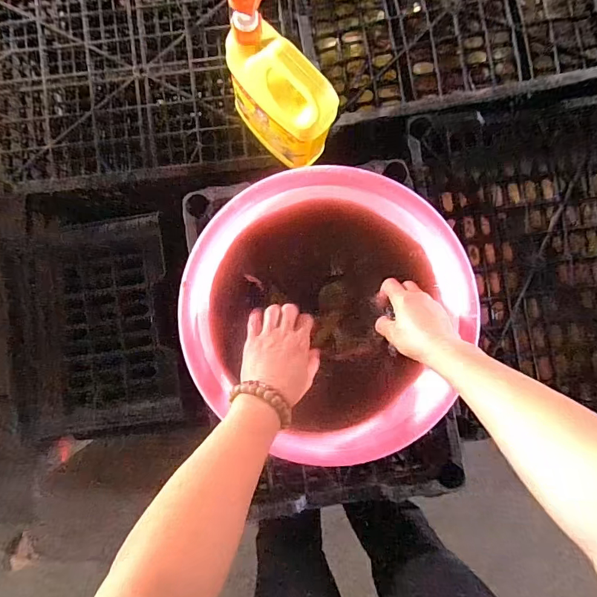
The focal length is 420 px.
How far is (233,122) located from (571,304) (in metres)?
0.583

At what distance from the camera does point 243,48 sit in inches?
17.33

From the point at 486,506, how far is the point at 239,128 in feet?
2.446

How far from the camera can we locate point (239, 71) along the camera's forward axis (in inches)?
18.32

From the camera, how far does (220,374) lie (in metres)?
0.514

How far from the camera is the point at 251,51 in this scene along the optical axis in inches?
17.38

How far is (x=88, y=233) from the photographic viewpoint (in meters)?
0.637

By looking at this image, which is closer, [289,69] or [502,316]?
[289,69]

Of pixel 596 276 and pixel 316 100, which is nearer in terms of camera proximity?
pixel 316 100

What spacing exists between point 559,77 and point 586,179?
0.157m

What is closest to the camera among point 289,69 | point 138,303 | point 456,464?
point 289,69

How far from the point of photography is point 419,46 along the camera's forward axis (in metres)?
0.631

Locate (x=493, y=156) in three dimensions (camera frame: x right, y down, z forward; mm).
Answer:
(294, -216, 636)

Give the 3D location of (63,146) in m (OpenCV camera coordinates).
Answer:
(-0.375, -0.243, 0.633)

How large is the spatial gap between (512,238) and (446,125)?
196 mm

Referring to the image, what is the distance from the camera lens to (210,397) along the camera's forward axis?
493 mm

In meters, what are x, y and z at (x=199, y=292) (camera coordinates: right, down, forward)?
(-0.123, -0.008, 0.505)

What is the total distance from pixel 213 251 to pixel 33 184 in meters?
0.358

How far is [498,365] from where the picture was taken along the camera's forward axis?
0.398 metres

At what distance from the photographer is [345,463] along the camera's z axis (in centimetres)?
49.1

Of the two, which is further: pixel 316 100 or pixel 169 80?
pixel 169 80

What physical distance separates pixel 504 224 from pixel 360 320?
0.912 ft

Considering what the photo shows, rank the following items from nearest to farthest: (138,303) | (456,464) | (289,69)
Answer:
1. (289,69)
2. (456,464)
3. (138,303)
